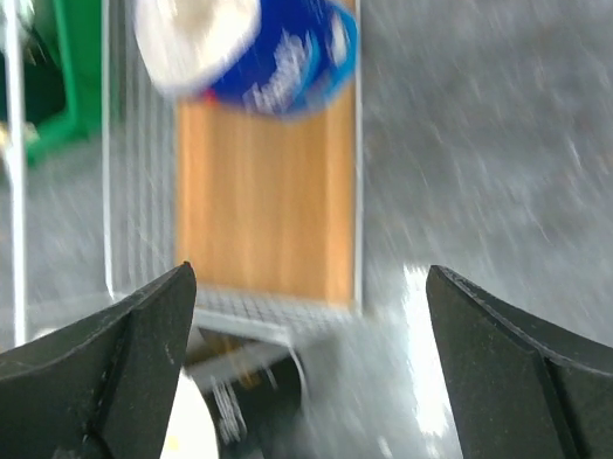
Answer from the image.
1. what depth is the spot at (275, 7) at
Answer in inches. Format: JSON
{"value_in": 9.7}
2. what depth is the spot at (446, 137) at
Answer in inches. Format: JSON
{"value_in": 12.1}
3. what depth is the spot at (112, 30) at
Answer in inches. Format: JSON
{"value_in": 19.4}
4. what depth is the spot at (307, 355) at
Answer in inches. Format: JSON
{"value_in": 14.9}
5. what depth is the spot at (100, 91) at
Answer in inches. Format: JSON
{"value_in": 18.7}
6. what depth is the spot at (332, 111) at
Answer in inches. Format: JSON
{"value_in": 13.4}
